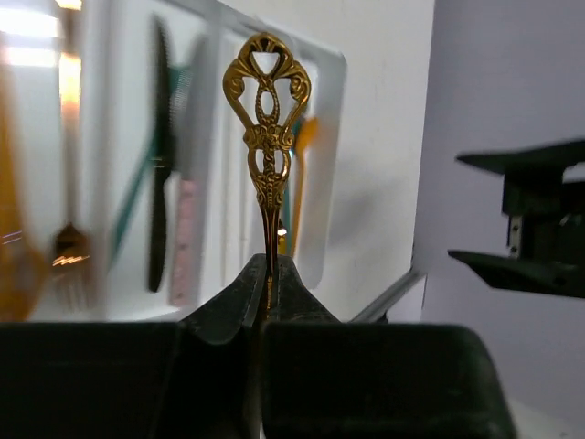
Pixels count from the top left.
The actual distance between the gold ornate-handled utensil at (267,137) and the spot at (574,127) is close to 674 mm.
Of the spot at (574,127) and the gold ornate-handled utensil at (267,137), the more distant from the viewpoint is the spot at (574,127).
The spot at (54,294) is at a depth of 252 mm.
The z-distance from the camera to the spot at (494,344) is 785 mm.
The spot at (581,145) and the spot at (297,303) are 314 mm apart.
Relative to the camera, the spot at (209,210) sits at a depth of 340 mm.
